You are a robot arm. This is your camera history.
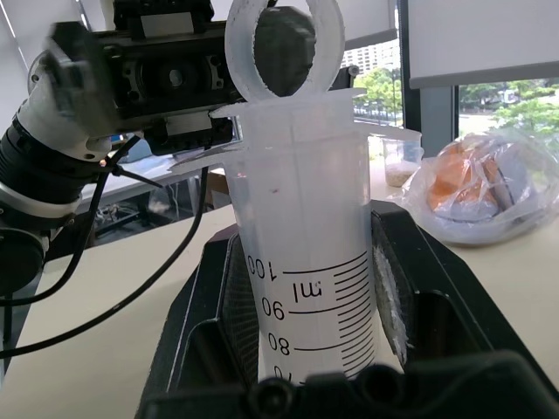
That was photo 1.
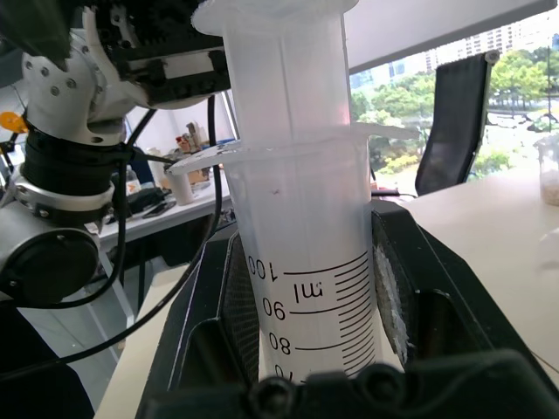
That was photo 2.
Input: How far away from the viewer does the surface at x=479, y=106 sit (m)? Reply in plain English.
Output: From the look of it, the surface at x=479, y=106 is 0.923 meters from the camera.
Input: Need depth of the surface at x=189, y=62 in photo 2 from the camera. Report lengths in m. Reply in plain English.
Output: The surface at x=189, y=62 in photo 2 lies at roughly 0.126 meters from the camera.
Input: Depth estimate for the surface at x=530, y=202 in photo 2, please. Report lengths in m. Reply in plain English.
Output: The z-distance from the camera to the surface at x=530, y=202 in photo 2 is 0.538 meters.
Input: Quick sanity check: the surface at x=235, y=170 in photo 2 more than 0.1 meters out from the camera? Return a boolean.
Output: false
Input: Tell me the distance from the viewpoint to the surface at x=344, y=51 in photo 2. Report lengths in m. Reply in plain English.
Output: The z-distance from the camera to the surface at x=344, y=51 in photo 2 is 0.076 meters.
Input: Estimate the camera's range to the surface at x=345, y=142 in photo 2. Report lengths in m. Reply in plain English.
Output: The surface at x=345, y=142 in photo 2 is at a depth of 0.073 meters.
